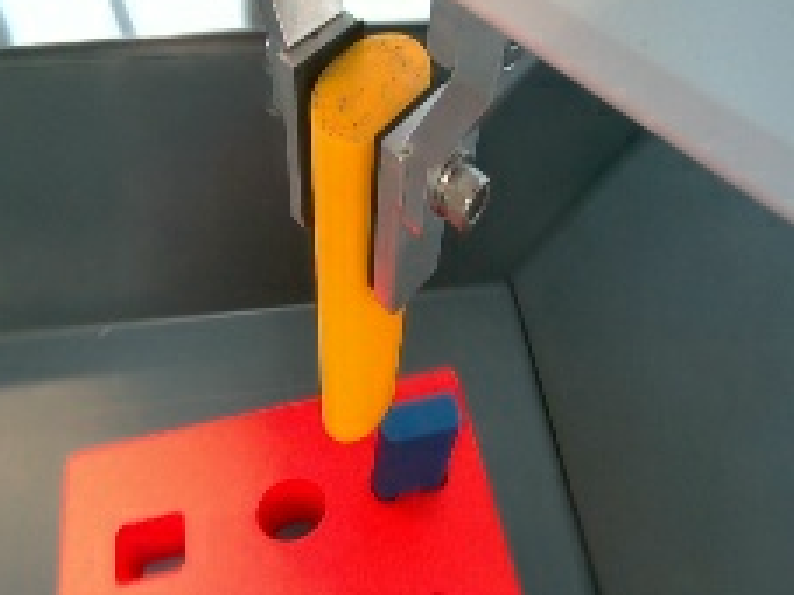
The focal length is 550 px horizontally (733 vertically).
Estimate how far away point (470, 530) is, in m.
0.29
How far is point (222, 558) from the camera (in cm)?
28.2
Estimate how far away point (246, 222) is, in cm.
37.8
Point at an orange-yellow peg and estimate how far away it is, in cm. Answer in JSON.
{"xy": [383, 75], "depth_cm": 13.4}
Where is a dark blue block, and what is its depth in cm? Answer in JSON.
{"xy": [417, 439], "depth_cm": 26.1}
